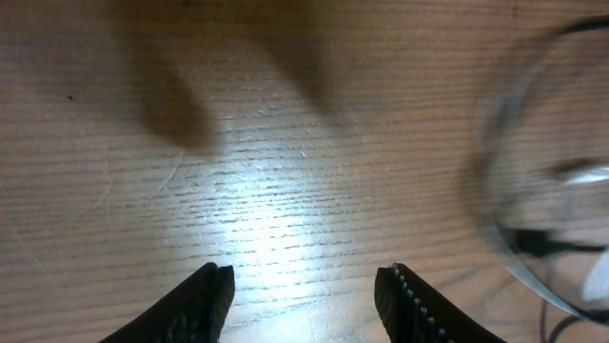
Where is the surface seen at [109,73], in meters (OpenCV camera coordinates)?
(-0.067, -0.033, 0.105)

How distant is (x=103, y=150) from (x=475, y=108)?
0.16 m

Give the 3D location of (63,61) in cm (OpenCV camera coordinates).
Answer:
(-8.0, -3.6, 10.0)

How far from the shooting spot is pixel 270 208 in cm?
14.1

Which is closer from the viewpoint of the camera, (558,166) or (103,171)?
(103,171)

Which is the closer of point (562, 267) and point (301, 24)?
point (301, 24)

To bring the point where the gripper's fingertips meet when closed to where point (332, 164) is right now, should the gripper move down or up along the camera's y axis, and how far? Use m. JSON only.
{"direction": "up", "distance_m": 0.037}

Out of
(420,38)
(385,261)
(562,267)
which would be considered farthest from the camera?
(562,267)

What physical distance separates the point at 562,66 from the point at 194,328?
0.626ft

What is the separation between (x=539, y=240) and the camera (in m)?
0.20

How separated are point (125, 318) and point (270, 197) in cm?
9.3

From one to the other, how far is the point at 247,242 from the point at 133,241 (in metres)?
0.05

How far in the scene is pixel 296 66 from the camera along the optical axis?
11.9 cm

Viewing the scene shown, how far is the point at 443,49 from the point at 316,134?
0.214 ft

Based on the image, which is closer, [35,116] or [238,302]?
[35,116]

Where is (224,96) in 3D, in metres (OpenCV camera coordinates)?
(-0.031, -0.028, 0.117)

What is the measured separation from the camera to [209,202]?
5.24 inches

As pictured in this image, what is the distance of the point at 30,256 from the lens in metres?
0.12

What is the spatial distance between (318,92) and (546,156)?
5.47 inches

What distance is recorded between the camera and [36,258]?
0.409ft

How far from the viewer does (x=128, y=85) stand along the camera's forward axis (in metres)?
0.11

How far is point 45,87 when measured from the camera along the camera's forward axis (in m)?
0.10

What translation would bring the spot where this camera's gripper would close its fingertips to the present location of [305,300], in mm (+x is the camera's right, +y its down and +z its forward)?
(1, 37, 75)

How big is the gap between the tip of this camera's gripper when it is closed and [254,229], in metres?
0.05

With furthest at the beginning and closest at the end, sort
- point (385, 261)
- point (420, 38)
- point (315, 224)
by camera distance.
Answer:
point (385, 261)
point (315, 224)
point (420, 38)

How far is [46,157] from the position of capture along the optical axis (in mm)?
110

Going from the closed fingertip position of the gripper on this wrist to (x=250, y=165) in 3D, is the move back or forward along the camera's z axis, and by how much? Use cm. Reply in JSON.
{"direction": "forward", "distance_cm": 3.5}
